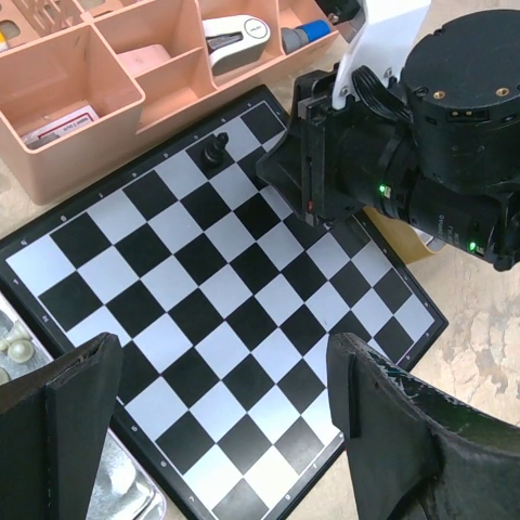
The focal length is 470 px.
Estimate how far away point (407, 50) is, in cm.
26.6
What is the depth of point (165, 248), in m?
0.354
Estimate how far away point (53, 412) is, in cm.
9.6
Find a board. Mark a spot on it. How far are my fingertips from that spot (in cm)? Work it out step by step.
Where the fingertips would meet: at (229, 343), depth ≈ 14.8 cm
Board: at (174, 260), depth ≈ 35.5 cm
Ahead = object depth − fingertip depth = 35.5 − 14.8 = 20.7 cm
Right of the fingertips ≈ -5.2 cm
Down from the fingertips ≈ -2.8 cm
Total distance = √(ahead² + right² + down²) = √(20.7² + (-5.2)² + (-2.8)²) = 21.5 cm
